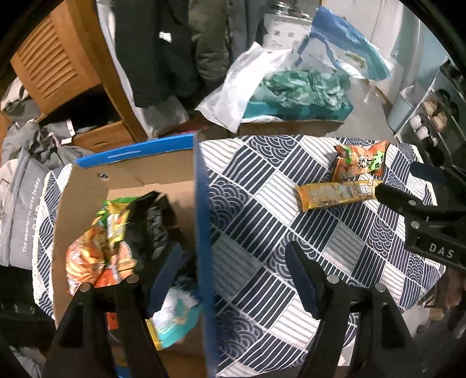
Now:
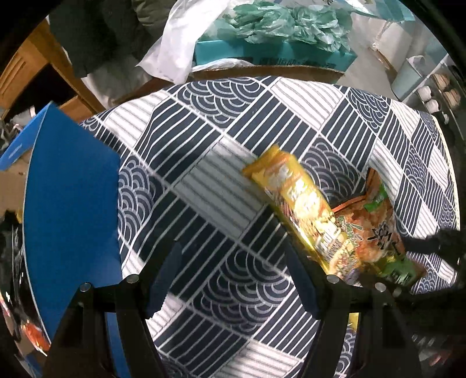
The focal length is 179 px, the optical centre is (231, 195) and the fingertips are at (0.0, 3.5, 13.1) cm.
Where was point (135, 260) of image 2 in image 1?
[226, 240]
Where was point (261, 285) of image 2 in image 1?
[302, 253]
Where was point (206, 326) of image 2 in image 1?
[272, 280]
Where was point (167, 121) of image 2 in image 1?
[246, 159]
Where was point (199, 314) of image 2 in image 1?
[268, 271]
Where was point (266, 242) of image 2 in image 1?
[302, 229]
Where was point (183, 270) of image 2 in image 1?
[260, 243]
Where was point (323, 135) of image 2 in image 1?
[329, 170]
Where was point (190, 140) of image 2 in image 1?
[260, 172]
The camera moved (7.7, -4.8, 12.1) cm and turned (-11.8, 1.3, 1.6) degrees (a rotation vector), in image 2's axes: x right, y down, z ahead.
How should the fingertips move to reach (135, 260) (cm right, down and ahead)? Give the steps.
In image 1: (226, 240)
Lens distortion: too large to triangulate
Depth ~ 14.0 cm
Right of the camera ~ -8.9 cm
Down from the camera ~ 6.1 cm
Offset = (right, down, depth) - fingertips = (-8.9, 6.1, 14.0) - (0.0, 3.5, 13.1) = (-8.9, 2.6, 0.9) cm
Would closing now pinch that exact spot? no
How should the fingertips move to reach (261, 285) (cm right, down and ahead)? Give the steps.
In image 1: (302, 253)
Lens distortion: large, but it has little effect on this depth
Corrected for the turn = (302, 253) rotated by (11.8, -1.3, -1.6) degrees = (295, 212)
Shift in y = 212 - 285 = -73 px
Pixels from centre = 212 - 195 = 17 px
Depth = (focal length * move down - pixels from centre * move ahead) / shift = (179 * (-4.8) - 17 * 12.1) / (-73) = (-859.2 - 205.7) / (-73) = -1064.9 / (-73) = 14.6 cm
Right of the camera ~ 2.7 cm
Down from the camera ~ 8.3 cm
Offset = (right, down, depth) - fingertips = (2.7, 8.3, 14.6) - (0.0, 3.5, 13.1) = (2.7, 4.8, 1.5) cm
Would closing now pinch that exact spot? no
